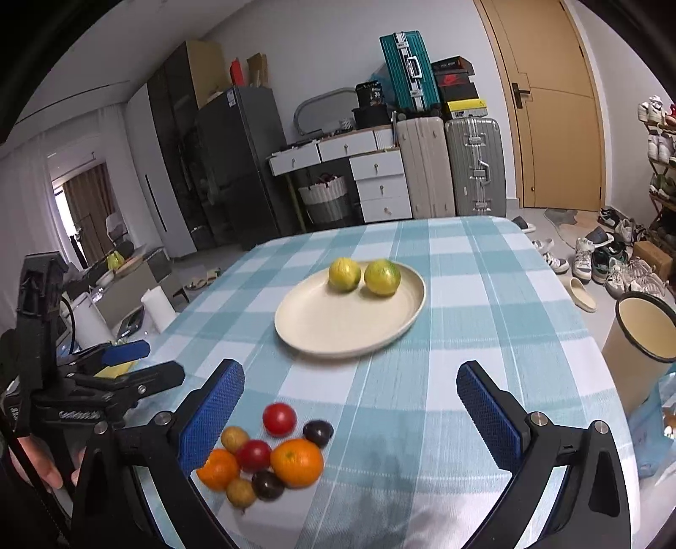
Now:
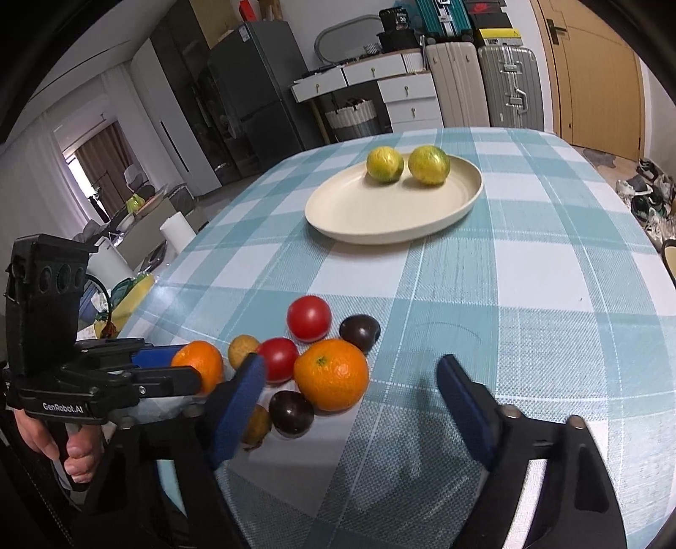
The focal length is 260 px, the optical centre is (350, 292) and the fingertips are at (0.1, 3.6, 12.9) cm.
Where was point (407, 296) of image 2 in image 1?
[354, 403]
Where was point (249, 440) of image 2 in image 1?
[238, 504]
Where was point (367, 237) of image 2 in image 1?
[325, 354]
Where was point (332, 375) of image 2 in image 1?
[297, 465]
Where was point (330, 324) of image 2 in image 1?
[295, 425]
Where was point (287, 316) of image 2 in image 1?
[263, 416]
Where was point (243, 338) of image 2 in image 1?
[231, 428]
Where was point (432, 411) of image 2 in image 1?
[370, 487]
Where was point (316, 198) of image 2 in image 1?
[284, 307]
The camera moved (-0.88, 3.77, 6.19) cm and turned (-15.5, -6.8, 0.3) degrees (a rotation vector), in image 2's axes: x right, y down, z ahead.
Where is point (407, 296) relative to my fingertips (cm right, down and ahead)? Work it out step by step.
Same point in image 1: (354, 403)
Lens distortion: too large to triangulate
Depth ≈ 19.3 cm
Right of the camera = (x − centre x) × depth / focal length = (407 − 350) × 19.3 / 260 = 4.2 cm
Down from the camera = (y − centre y) × depth / focal length = (296 − 292) × 19.3 / 260 = 0.3 cm
From the fingertips = (right, down, depth) − fingertips = (4.2, 0.3, 19.3) − (0.1, 3.6, 12.9) = (4.1, -3.3, 6.4) cm
Between the fingers? no
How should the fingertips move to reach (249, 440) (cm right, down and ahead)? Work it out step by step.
Same point in image 1: (238, 504)
Lens distortion: too large to triangulate
Depth ≈ 12.9 cm
Right of the camera ≈ -6.1 cm
Down from the camera ≈ 8.9 cm
From the fingertips = (right, down, depth) − fingertips = (-6.1, 8.9, 12.9) − (0.1, 3.6, 12.9) = (-6.2, 5.3, 0.0) cm
Between the fingers? no
